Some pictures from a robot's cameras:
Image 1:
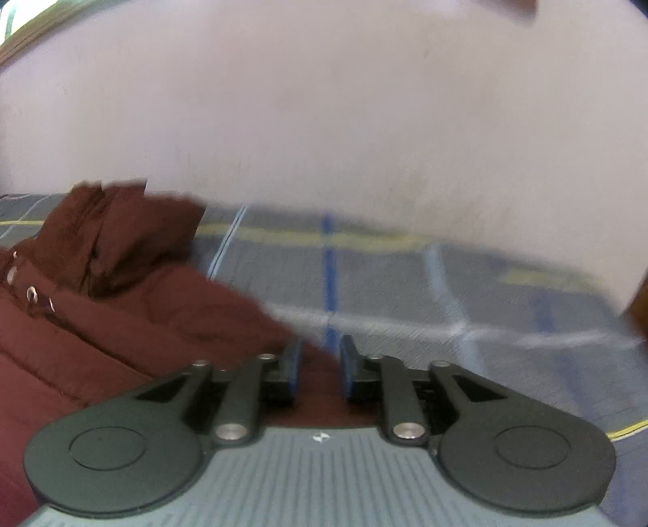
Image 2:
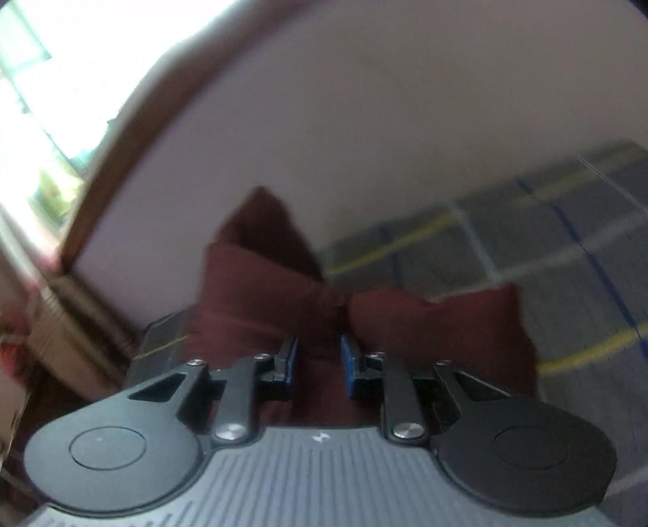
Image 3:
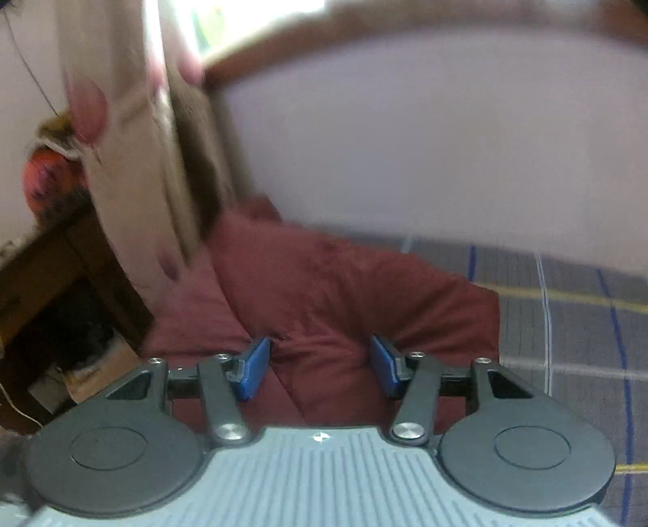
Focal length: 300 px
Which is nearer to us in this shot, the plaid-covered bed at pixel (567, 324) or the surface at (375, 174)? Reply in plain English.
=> The plaid-covered bed at pixel (567, 324) is the nearer one.
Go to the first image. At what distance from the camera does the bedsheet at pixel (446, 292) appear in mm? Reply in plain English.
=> Maybe 234 millimetres.
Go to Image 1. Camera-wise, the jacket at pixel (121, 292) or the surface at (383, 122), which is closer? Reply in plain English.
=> The jacket at pixel (121, 292) is closer to the camera.
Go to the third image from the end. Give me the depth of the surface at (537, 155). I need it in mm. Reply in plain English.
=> The surface at (537, 155) sits about 300 millimetres away.
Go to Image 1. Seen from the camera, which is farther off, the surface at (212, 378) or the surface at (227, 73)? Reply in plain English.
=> The more distant is the surface at (227, 73).
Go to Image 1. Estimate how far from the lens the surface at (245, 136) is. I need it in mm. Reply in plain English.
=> Its depth is about 336 millimetres.
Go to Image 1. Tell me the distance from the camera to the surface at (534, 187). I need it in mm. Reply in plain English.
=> I'd say 324 millimetres.
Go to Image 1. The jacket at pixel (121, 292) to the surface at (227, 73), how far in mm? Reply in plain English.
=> I get 279 millimetres.
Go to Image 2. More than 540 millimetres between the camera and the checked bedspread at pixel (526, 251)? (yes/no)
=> No.
